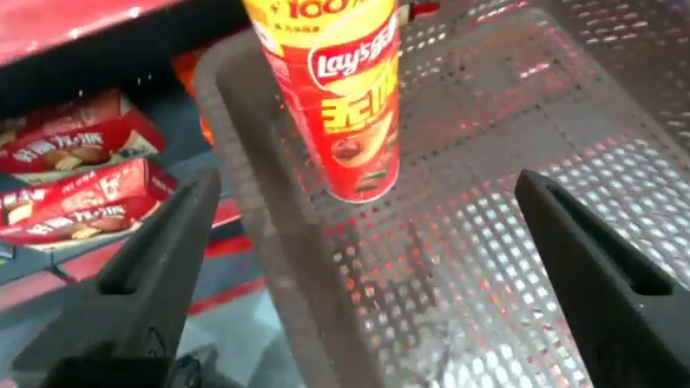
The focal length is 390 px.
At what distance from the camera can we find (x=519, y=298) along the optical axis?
29.5cm

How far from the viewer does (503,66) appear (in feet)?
1.22

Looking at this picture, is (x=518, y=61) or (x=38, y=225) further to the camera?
(x=38, y=225)

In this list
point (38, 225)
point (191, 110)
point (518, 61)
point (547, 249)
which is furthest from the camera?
point (191, 110)

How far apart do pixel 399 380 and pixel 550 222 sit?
22.3 cm

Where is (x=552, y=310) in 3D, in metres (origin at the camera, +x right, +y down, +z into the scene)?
(0.155, 0.087, 0.287)

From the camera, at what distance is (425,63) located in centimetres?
37.5

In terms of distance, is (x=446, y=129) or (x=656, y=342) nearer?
(x=656, y=342)

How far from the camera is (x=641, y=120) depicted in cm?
32.8

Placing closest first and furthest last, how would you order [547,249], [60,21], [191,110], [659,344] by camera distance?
[659,344]
[547,249]
[60,21]
[191,110]

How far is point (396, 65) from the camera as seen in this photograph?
0.671 ft

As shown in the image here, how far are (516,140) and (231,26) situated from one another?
46.4 cm

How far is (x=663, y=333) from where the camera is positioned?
0.07 metres

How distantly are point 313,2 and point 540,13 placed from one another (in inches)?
13.13

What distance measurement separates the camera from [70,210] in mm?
498

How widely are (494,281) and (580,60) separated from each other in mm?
225

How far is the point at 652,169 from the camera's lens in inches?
12.45

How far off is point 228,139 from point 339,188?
0.301ft

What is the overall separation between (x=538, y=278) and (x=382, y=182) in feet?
0.46

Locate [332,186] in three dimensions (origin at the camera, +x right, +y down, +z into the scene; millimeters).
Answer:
(-10, -6, 312)

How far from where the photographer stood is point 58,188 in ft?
1.66

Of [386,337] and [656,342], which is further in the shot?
[386,337]

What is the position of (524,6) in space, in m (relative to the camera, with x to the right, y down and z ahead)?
(0.178, -0.186, 0.378)
